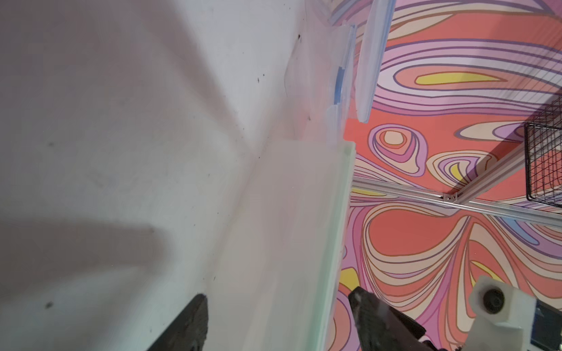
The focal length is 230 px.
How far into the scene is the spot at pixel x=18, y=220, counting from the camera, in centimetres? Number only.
5
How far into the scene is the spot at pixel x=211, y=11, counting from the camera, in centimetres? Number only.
10
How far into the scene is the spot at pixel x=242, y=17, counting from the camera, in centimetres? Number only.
13
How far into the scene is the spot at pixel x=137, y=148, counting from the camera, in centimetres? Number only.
8
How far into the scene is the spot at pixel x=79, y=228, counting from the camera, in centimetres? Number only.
7
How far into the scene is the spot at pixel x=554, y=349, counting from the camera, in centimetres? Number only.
16
